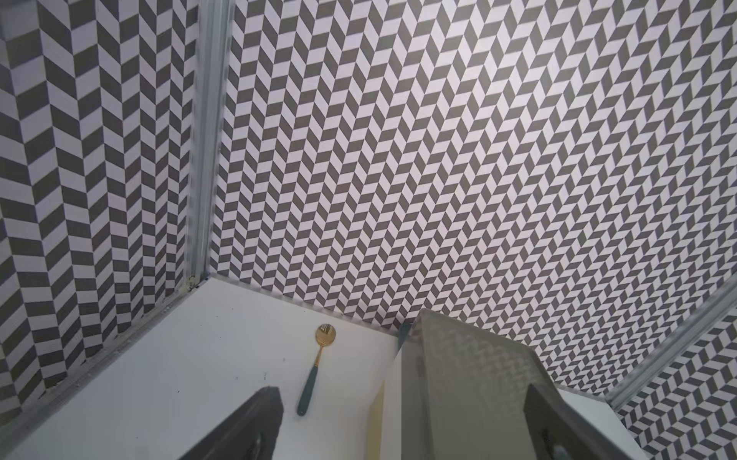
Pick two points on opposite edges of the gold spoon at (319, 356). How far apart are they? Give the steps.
Real size ≈ 16.8 cm
Edges: (306, 411), (328, 324)
Size in pixels = sqrt((328 - 306)^2 + (411 - 324)^2) = 90 px
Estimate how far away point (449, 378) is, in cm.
29.5
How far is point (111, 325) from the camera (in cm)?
40.6
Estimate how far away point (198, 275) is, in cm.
57.2
